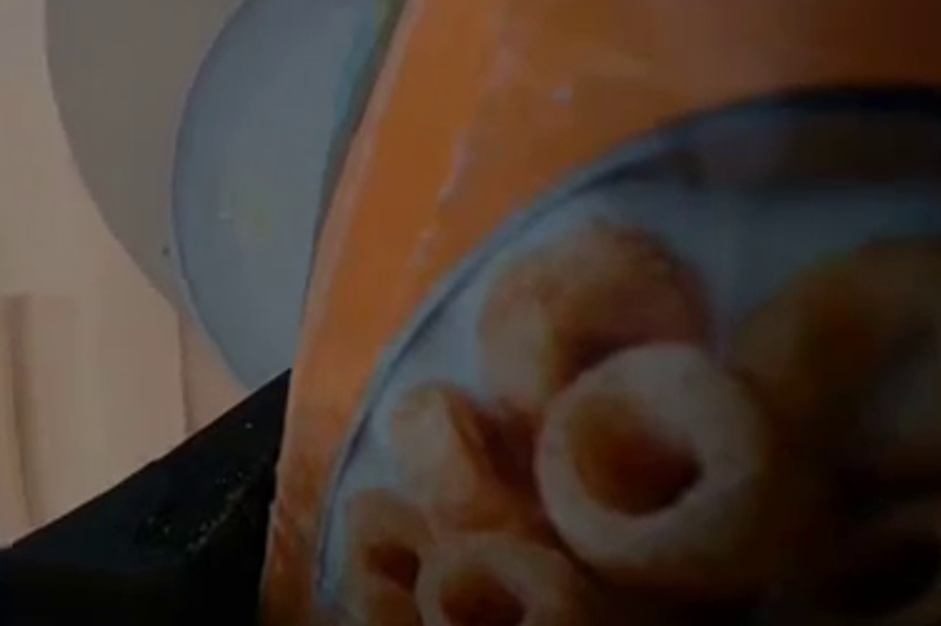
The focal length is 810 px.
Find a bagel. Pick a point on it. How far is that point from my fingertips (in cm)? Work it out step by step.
Where the fingertips would meet: pixel (494, 408), depth ≈ 11.0 cm
Bagel: pixel (594, 296), depth ≈ 5.3 cm
Forward = object depth - fingertip depth = 5.3 - 11.0 = -5.7 cm
Right of the fingertips ≈ 0.1 cm
Down from the fingertips ≈ -1.7 cm
Total distance = √(forward² + right² + down²) = √((-5.7)² + 0.1² + (-1.7)²) = 5.9 cm
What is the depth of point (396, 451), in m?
0.06
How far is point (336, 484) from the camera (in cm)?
6.4
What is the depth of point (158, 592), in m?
0.06
